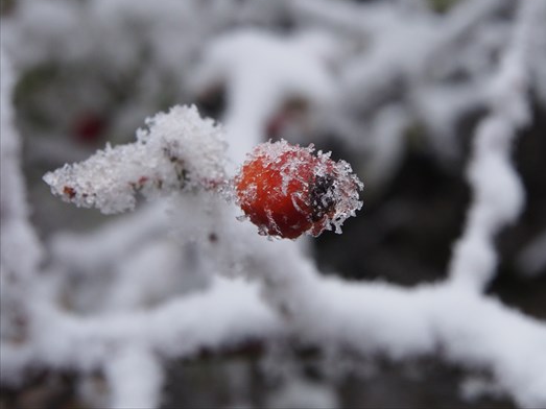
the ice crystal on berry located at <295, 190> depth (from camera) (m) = 0.131
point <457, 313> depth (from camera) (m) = 0.191
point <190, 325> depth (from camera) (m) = 0.196
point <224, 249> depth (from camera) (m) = 0.164
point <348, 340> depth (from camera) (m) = 0.194
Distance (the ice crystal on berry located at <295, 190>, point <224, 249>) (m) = 0.036
